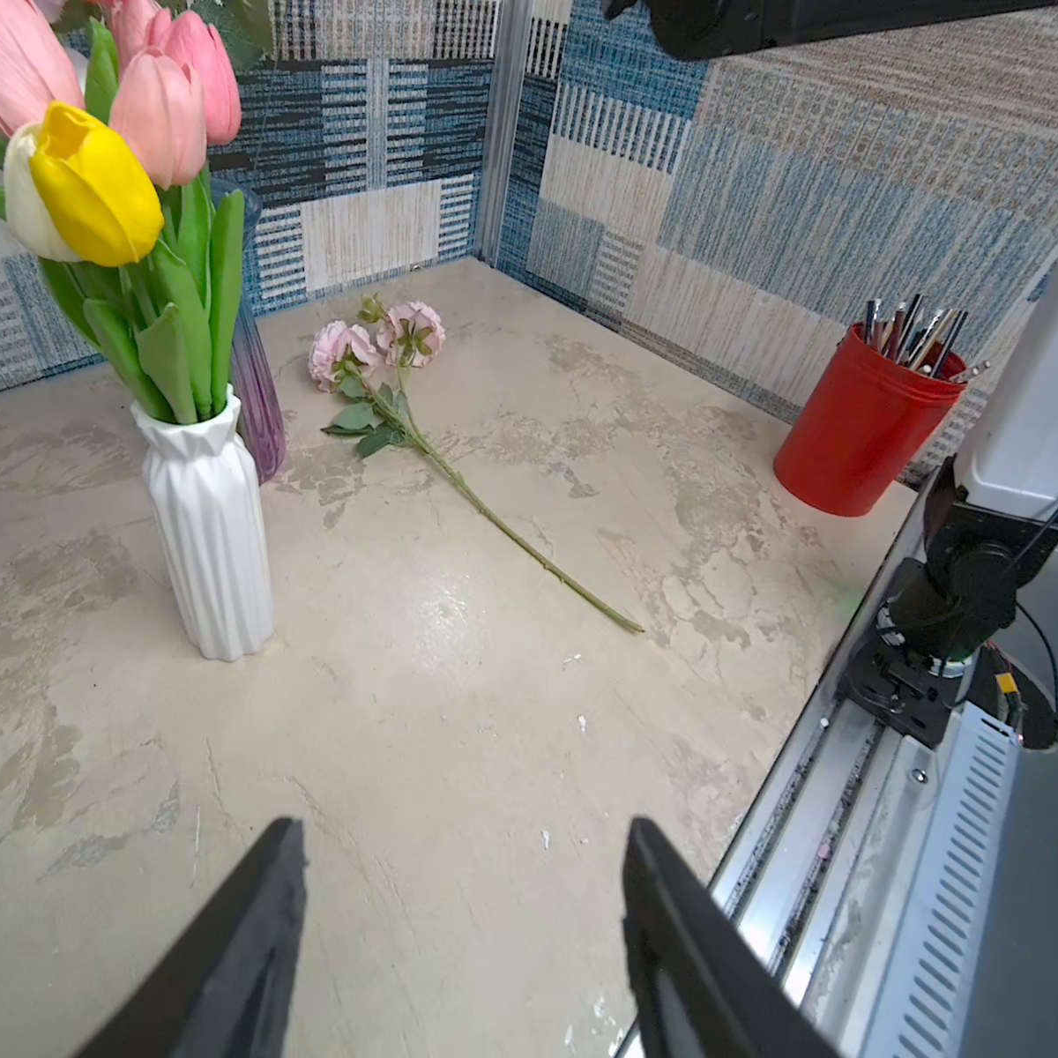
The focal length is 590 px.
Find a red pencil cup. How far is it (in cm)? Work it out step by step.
Position in the image: (875, 409)
Opposite edges: (820, 509), (902, 367)
Size in the image = √((902 − 820)² + (509 − 367)²) = 164 px
Actual size ≈ 14.9 cm
Depth = focal length × actual size ÷ size in the image = 590 × 14.9 ÷ 164 = 53.6 cm
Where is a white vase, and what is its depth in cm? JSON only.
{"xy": [199, 468], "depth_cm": 31.2}
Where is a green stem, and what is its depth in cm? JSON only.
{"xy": [393, 416], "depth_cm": 61.3}
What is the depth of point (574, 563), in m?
0.524
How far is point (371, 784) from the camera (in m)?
0.367
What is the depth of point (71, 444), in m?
0.552
